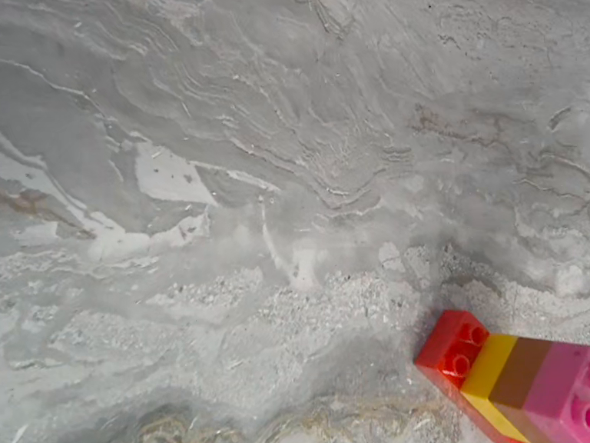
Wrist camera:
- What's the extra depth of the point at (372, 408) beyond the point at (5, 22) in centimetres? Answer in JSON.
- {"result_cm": 3.5}
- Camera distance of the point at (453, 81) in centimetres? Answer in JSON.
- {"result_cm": 27.6}
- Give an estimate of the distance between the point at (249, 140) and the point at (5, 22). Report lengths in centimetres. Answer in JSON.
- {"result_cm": 9.9}
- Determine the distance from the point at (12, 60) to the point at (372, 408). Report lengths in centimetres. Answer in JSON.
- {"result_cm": 19.9}
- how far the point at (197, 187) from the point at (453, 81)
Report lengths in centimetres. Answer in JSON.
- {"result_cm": 15.2}
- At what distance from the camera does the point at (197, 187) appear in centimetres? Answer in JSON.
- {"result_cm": 22.1}
